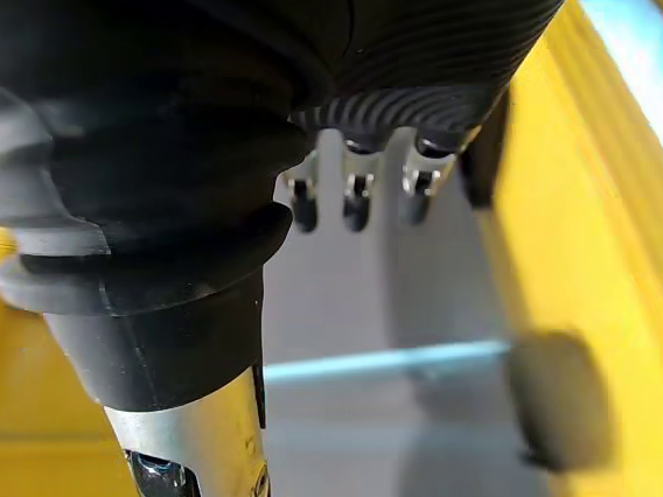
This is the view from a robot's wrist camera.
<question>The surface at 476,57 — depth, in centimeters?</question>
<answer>8.7 centimeters</answer>
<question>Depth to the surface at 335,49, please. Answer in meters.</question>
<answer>0.069 meters</answer>
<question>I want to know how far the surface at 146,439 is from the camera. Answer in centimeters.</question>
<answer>8.3 centimeters</answer>
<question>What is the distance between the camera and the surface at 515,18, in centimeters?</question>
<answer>7.8 centimeters</answer>
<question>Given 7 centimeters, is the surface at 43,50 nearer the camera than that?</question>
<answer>yes</answer>
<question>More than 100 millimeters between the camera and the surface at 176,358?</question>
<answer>no</answer>
